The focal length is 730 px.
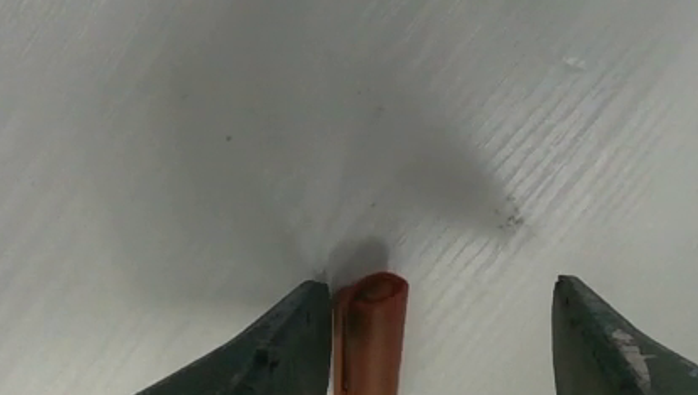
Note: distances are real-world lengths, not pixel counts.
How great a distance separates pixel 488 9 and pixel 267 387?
76 mm

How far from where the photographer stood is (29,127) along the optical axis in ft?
0.414

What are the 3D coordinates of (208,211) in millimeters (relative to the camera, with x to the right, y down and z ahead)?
(-25, 3, 139)

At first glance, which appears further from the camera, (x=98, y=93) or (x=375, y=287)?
(x=375, y=287)

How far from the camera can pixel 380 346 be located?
15.0 centimetres

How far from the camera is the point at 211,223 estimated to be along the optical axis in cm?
14.0

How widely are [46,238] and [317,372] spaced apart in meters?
0.053

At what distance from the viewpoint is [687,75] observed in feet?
0.469

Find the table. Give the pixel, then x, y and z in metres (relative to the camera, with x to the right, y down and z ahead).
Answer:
(59,51), at (-0.045, -0.023, 0.122)

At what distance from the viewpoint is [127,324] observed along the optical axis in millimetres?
147

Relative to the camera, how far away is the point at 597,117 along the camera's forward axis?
0.144m

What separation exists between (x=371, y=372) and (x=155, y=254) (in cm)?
4.9

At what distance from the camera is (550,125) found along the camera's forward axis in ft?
0.468

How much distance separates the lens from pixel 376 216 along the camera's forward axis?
0.478 feet

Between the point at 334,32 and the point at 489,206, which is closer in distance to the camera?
the point at 334,32

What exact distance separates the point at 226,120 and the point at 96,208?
28 mm

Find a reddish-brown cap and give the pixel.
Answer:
(370,355)

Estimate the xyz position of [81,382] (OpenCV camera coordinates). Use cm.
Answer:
(-5.2, 3.7, 15.2)

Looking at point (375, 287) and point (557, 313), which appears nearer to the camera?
point (557, 313)
